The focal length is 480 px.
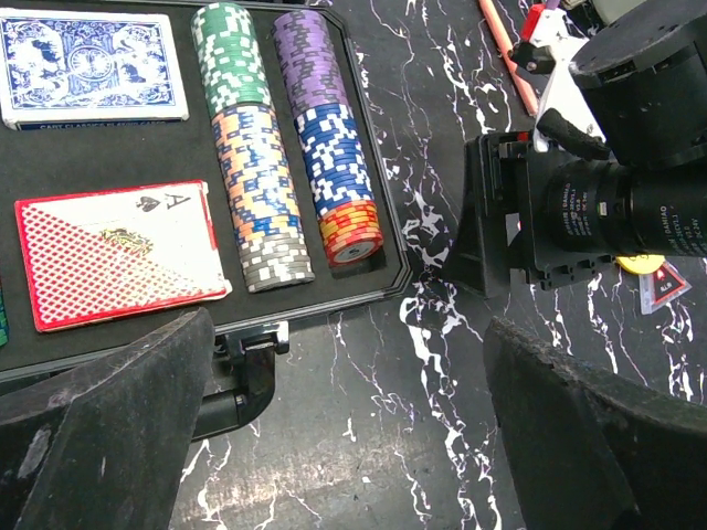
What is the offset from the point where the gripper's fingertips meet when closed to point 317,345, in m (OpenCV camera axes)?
(-0.022, 0.036, 0.182)

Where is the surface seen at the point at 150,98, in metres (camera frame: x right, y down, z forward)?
(-0.113, -0.093, 0.266)

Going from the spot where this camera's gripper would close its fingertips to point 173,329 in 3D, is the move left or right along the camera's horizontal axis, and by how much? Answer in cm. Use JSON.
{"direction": "left", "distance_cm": 4.5}

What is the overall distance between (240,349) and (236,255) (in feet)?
0.172

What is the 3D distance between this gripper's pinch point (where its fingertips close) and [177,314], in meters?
0.138

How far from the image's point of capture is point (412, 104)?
0.409m

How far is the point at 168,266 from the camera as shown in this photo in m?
0.248

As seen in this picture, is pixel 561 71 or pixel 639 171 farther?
pixel 561 71

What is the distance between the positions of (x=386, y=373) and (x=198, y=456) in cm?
13.7

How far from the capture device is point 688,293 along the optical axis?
489mm

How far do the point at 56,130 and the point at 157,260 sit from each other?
0.088 m

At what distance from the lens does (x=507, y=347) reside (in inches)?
4.97

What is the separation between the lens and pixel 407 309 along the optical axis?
363 millimetres

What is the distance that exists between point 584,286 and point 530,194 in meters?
0.200

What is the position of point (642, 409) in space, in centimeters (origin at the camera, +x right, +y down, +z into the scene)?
(4.7, 2.3, 7.7)

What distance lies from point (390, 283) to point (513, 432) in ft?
0.619

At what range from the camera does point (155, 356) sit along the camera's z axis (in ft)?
0.355

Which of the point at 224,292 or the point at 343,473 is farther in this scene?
the point at 343,473

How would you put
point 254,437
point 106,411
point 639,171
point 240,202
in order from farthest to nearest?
point 254,437 > point 240,202 > point 639,171 > point 106,411

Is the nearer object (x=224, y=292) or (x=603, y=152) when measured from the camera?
(x=224, y=292)

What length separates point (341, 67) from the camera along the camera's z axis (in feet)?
1.072

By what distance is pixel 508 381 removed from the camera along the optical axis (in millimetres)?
124

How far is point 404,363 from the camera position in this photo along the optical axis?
35.2 cm

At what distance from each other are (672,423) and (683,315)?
19.83 inches

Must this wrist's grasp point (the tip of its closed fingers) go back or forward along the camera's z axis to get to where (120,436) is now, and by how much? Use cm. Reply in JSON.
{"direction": "back", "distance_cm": 5.7}

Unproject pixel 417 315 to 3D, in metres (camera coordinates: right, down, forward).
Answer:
(0.048, 0.038, 0.365)

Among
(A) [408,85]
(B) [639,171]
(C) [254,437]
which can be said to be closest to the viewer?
(B) [639,171]
